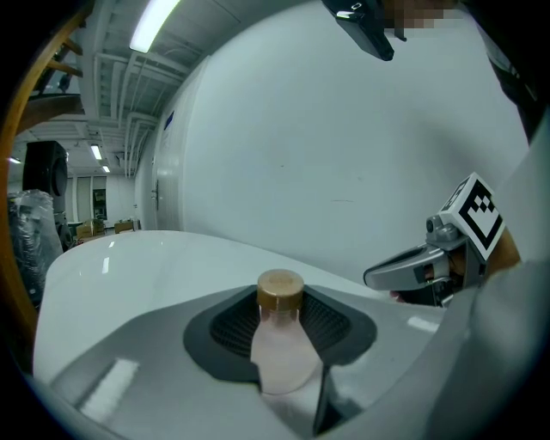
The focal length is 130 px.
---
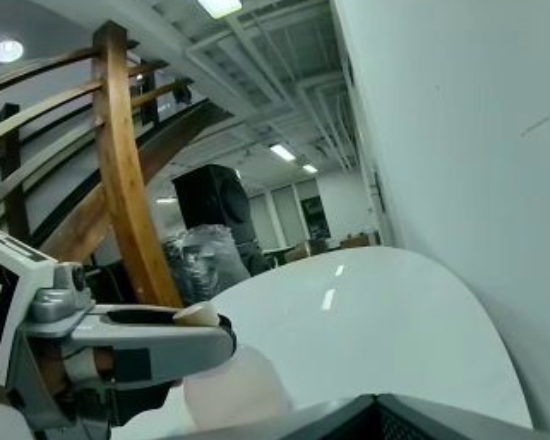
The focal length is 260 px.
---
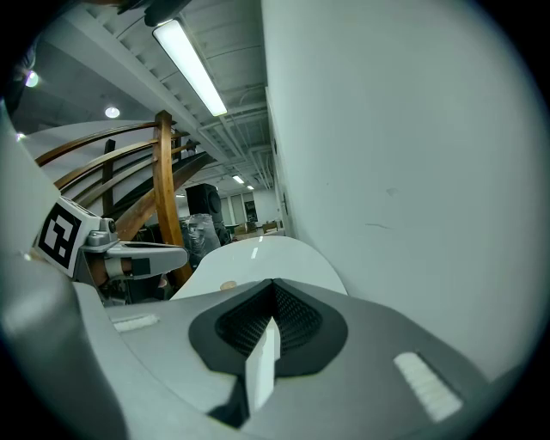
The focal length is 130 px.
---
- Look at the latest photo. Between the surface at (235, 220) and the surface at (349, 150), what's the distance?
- 402.8 centimeters
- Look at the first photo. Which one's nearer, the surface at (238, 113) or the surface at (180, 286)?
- the surface at (180, 286)
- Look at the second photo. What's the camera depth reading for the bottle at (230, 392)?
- 15.6 centimeters
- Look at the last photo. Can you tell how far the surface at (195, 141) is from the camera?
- 171.1 centimeters
